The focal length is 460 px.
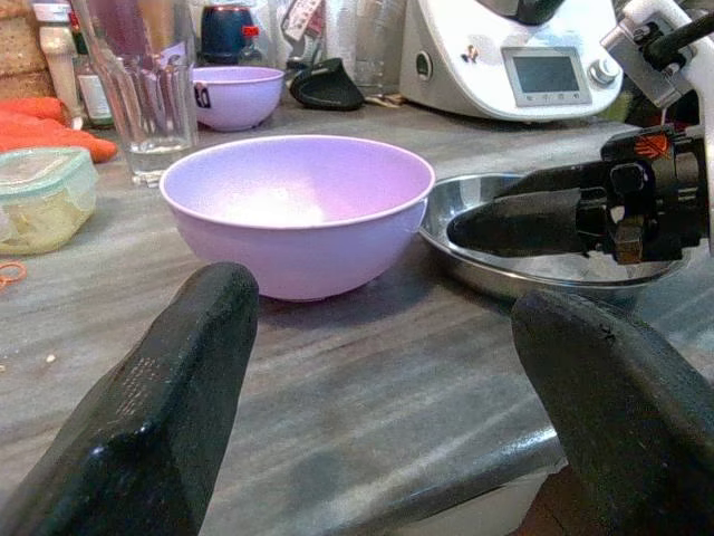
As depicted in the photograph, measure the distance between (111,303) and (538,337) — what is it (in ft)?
0.714

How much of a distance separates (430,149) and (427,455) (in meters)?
0.392

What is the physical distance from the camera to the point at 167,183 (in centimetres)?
22.2

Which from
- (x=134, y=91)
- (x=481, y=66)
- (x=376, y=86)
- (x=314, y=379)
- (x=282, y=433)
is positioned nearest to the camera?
(x=282, y=433)

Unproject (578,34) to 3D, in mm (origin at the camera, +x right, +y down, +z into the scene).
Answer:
(295, -313, 604)

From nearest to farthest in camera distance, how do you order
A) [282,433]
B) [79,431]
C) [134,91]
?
[79,431] → [282,433] → [134,91]

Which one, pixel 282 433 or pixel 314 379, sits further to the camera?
pixel 314 379

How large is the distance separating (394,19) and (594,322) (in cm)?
72.2

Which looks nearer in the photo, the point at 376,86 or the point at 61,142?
the point at 61,142

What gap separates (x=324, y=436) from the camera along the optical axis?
16.3 cm

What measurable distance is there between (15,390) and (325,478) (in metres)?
0.133

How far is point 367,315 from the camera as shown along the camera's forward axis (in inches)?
8.96

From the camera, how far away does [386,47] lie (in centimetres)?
71.7

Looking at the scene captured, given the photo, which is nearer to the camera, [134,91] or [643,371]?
[643,371]

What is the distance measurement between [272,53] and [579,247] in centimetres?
60.6

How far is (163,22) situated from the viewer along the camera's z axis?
32.9 cm

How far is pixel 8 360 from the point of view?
7.68 inches

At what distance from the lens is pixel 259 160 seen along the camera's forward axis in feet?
0.935

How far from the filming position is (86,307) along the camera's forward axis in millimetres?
229

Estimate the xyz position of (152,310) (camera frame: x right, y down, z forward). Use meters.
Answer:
(-0.106, 0.023, 0.228)

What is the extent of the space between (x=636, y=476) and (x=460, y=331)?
152 mm

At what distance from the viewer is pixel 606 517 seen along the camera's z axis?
0.238ft

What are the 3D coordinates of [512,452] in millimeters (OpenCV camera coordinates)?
(55, 67, 160)
